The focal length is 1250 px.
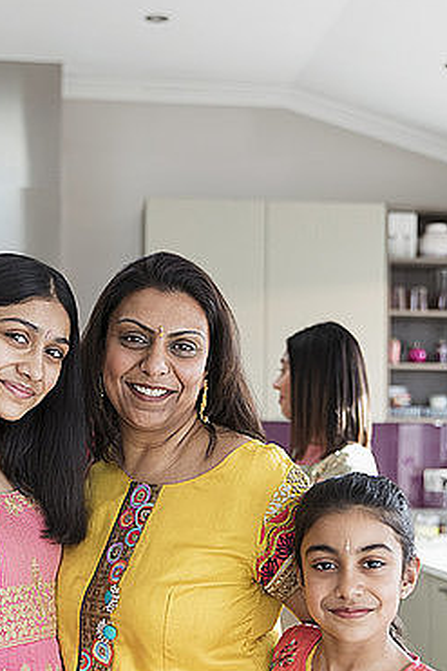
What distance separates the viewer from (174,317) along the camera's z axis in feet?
5.99

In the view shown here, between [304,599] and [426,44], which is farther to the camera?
[426,44]

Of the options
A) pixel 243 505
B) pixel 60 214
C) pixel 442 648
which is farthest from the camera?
pixel 60 214

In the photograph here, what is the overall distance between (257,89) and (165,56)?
1.90 feet

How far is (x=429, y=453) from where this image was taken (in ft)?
18.6

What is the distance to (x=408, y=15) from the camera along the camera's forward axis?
4.50m

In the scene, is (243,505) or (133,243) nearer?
(243,505)

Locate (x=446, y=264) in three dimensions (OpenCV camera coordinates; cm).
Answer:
(96, -30, 546)

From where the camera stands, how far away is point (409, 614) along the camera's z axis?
14.7 feet

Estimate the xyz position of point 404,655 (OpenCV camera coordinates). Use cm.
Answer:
(25, 45, 175)

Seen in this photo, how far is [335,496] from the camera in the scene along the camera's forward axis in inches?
68.2

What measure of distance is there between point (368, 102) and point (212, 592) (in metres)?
4.09

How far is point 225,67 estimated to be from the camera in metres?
5.35

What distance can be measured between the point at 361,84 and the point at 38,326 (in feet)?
12.6

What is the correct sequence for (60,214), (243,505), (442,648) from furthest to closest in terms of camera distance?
(60,214)
(442,648)
(243,505)

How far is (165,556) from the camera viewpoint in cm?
173

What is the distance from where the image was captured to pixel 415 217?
541 cm

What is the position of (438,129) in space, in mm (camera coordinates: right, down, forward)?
(945, -905, 5564)

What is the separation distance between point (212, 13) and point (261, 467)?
316cm

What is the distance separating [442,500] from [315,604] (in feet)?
13.0

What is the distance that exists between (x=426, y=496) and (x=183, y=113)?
2.03 metres

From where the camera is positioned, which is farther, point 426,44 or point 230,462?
point 426,44

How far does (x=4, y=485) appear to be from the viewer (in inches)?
69.8
